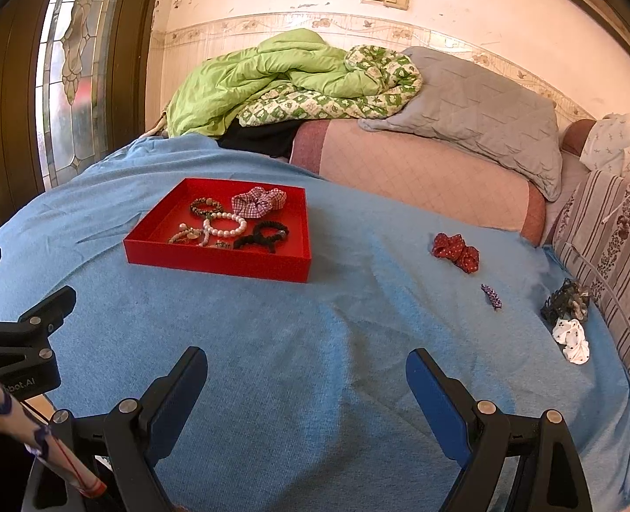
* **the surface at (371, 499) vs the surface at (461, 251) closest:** the surface at (371, 499)
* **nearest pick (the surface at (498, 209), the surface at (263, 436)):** the surface at (263, 436)
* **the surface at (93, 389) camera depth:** 5.9 in
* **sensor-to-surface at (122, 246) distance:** 12.2 in
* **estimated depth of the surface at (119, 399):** 6.0 in
